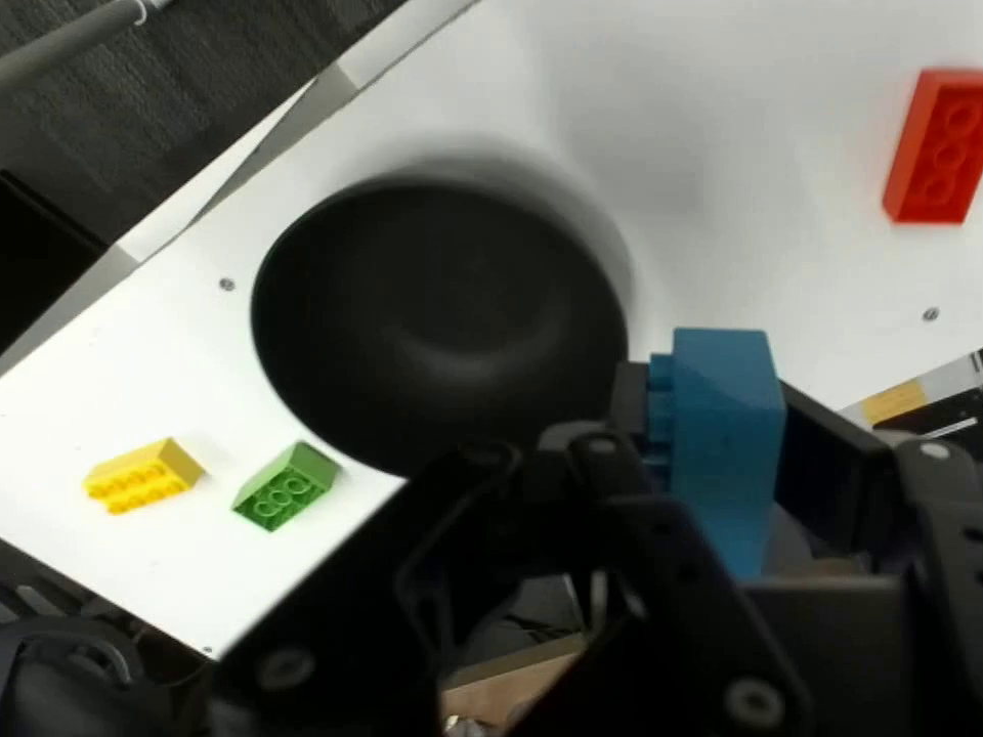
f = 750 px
1. Seen from behind a backlit sign showing this photo, does the yellow block located at (x=153, y=472) appear to the right or left of the blue block located at (x=717, y=413)?
right
2. Filling the blank in 'the blue block located at (x=717, y=413) is to the ___ of the green block located at (x=294, y=479)', which word makes it true, right or left?
right
3. Suppose the picture is mirrored left-to-right. Is the green block located at (x=294, y=479) then to the right or left of the red rectangular plastic brick located at (x=963, y=95)?
right
4. If the image were flipped vertically, which would be further left, the red rectangular plastic brick located at (x=963, y=95) or the yellow block located at (x=153, y=472)?
the yellow block
